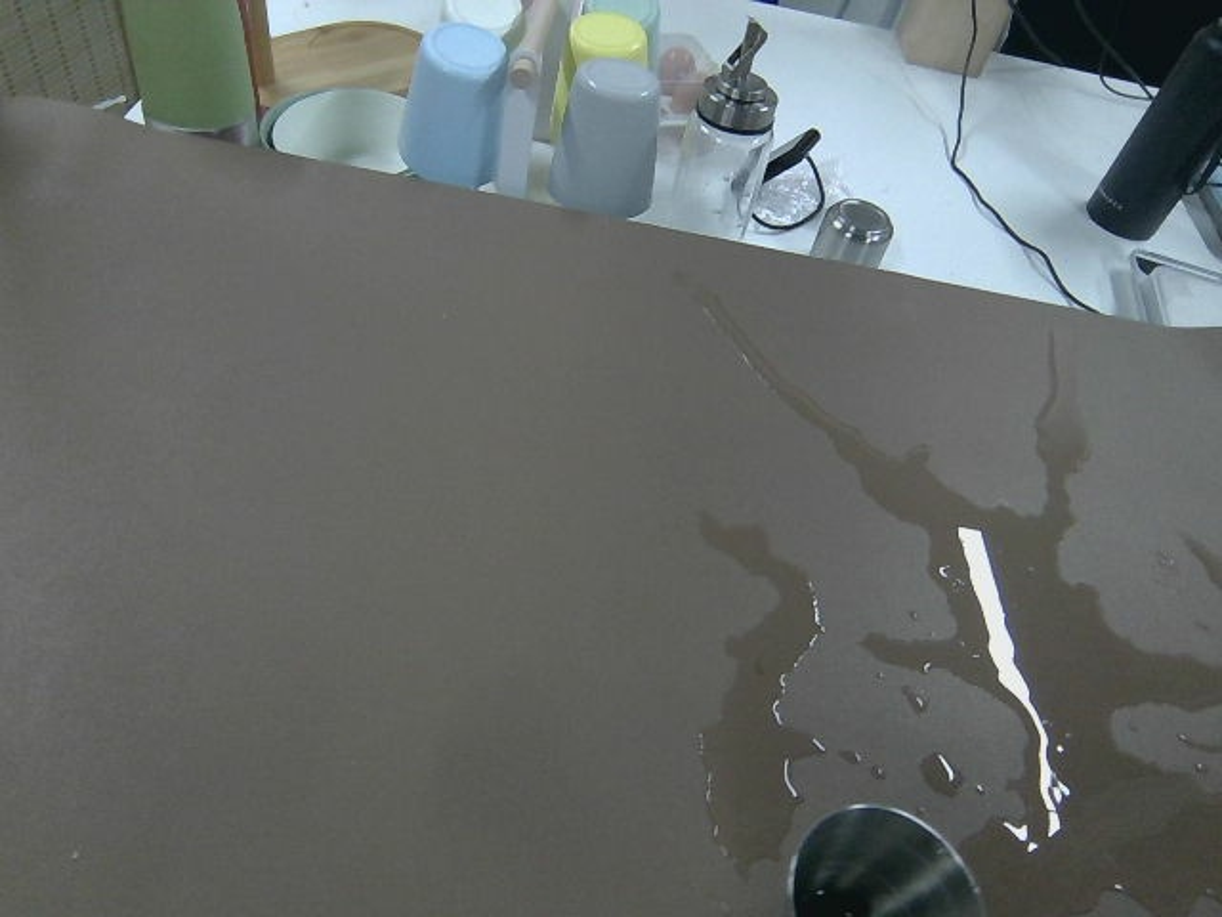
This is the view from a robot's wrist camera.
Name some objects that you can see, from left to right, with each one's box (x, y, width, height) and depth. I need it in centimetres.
- green cylindrical container: [120, 0, 138, 143]; 55.1 cm
- white bowl: [271, 88, 136, 86]; 68.6 cm
- blue plastic cup: [399, 23, 109, 164]; 57.1 cm
- yellow cup: [552, 11, 97, 130]; 60.0 cm
- metal cup: [810, 199, 84, 68]; 69.9 cm
- black bottle: [1086, 19, 136, 222]; 79.0 cm

